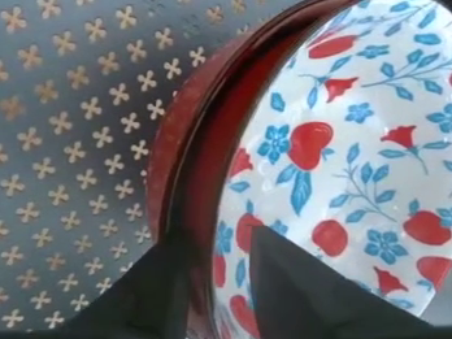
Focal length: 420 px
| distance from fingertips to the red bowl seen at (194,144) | 27 mm. |
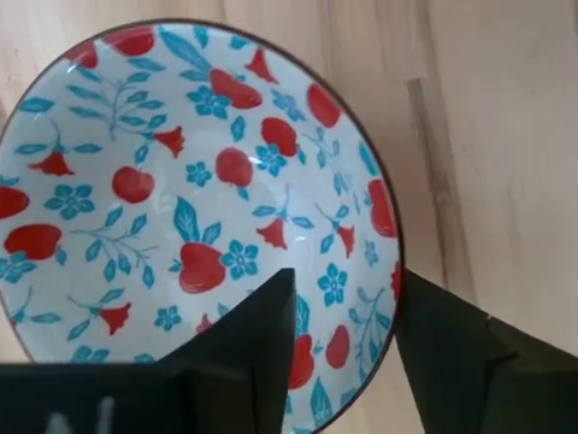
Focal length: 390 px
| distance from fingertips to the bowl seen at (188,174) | 68 mm. |
